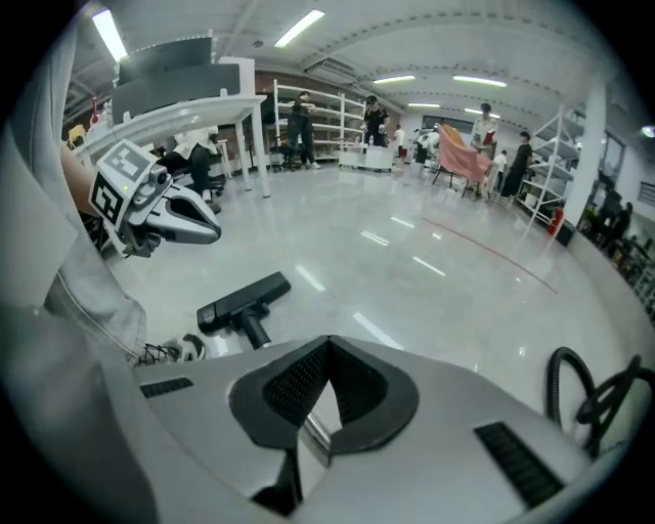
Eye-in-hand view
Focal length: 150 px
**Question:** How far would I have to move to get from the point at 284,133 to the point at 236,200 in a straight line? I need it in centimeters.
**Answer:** 269.3 centimeters

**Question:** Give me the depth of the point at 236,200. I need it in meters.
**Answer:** 1.194 meters

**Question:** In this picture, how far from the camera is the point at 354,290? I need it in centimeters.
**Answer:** 42.2 centimeters

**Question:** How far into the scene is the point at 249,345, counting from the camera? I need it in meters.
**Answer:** 0.292 meters

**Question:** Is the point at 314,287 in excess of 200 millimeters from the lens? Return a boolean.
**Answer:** True

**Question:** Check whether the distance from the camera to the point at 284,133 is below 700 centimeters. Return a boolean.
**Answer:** True

